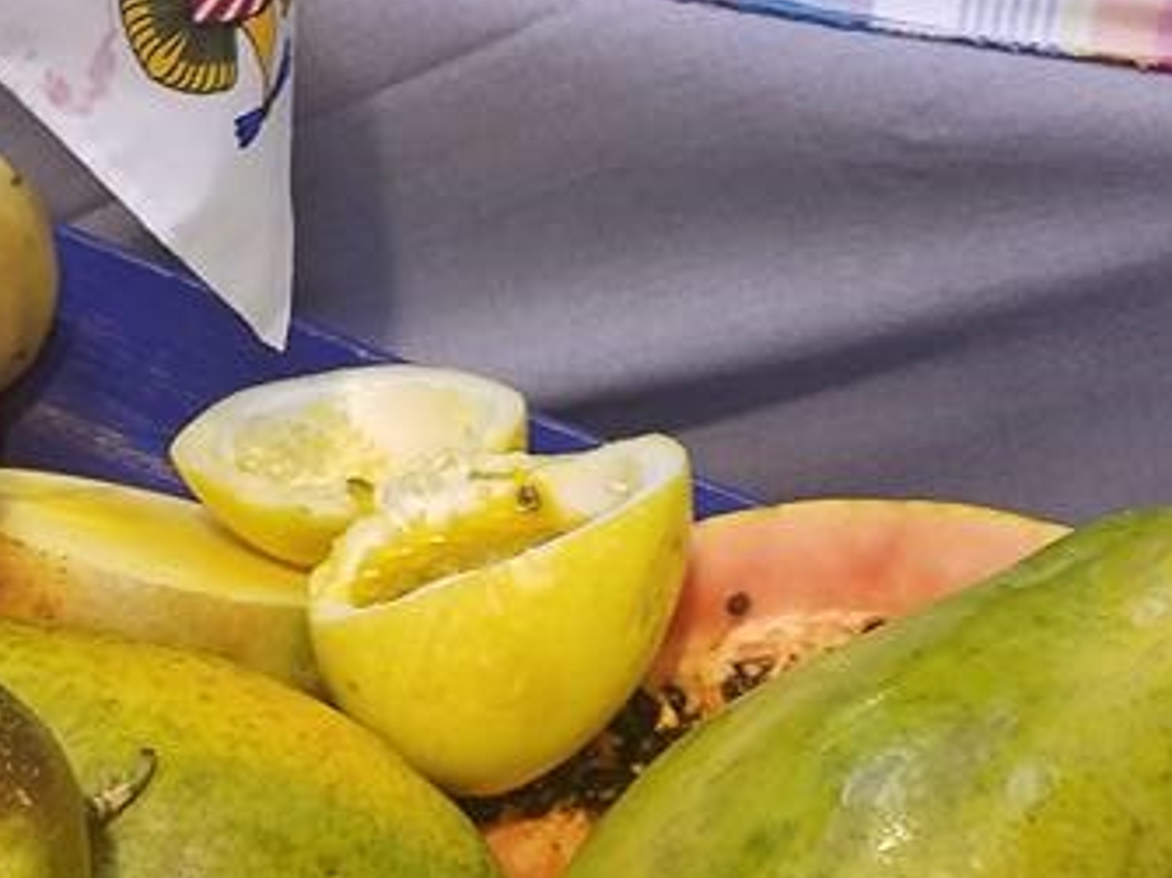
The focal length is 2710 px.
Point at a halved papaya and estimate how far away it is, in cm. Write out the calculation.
Location: (750, 641)
Opposite edges: (484, 837), (981, 501)
Apparent size = sqrt((981 - 484)**2 + (837 - 501)**2) = 600 px
Physical size ~ 15.8 cm
Depth = focal length * physical size / apparent size = 2710 * 15.8 / 600 = 71.4 cm
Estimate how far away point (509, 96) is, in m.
0.861
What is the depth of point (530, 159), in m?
0.876
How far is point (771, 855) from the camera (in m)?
0.569
